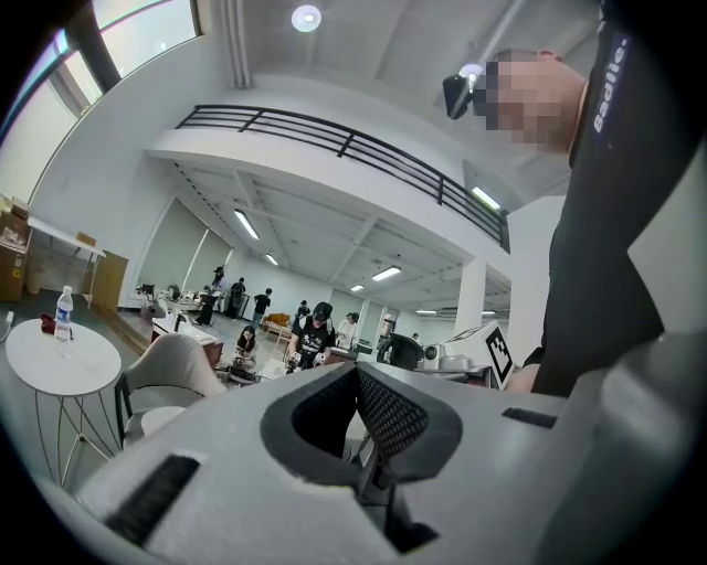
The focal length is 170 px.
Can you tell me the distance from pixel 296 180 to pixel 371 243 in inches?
70.87

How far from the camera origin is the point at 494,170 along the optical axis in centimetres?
252.2

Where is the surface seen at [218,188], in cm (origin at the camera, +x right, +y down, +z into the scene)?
(-257.3, -178.4, 239.1)

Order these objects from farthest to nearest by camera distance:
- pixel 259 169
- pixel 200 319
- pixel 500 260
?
pixel 200 319 > pixel 500 260 > pixel 259 169

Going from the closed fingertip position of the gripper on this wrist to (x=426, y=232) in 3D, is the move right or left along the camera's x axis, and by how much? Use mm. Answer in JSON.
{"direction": "right", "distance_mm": 847}

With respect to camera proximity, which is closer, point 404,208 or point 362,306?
point 404,208

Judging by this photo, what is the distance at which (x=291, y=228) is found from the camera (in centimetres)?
344.7

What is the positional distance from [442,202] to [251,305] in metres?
5.453

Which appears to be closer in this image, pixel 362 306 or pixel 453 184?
pixel 453 184

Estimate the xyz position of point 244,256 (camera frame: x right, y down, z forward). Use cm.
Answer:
(-348.2, -81.2, 473.4)

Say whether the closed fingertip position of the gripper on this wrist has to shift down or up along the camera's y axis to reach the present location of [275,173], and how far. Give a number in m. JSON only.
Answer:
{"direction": "up", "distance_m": 1.234}

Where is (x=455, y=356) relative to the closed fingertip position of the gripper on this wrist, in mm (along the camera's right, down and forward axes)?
(107, 32, 53)

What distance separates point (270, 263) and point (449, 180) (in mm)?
5054

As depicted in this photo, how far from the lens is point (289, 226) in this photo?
3.341 meters

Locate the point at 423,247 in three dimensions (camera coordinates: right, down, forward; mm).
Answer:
(1166, -576, 2647)

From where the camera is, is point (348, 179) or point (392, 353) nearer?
point (392, 353)

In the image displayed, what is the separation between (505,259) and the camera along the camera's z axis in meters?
2.140

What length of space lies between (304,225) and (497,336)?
3142 millimetres

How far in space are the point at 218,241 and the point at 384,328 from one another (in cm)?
593.3

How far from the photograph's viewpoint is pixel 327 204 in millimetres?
2292

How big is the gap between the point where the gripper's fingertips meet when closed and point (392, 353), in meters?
0.634

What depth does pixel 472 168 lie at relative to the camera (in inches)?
106.34

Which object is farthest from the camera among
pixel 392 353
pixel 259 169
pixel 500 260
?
pixel 500 260

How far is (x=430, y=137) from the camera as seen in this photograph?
2.499 m

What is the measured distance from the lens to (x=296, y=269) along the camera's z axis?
509.5 cm

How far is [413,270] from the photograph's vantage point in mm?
3494

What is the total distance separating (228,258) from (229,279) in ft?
2.278
